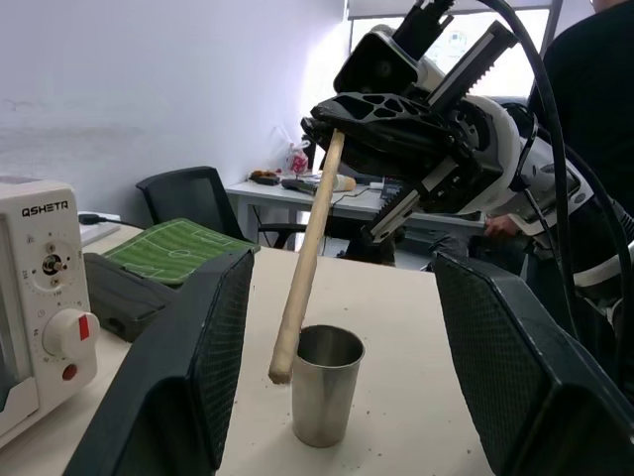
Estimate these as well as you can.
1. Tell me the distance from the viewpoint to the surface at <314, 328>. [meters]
Maybe 0.334 meters.
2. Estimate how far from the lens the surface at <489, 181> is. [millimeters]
About 203 millimeters from the camera.
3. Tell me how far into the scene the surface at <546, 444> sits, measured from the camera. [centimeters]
Around 6.3 centimeters.
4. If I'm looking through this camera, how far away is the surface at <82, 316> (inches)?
The surface at <82, 316> sits about 11.1 inches away.
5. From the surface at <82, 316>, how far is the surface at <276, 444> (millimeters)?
About 177 millimeters, straight-line.
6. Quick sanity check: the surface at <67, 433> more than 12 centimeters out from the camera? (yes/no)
Yes.
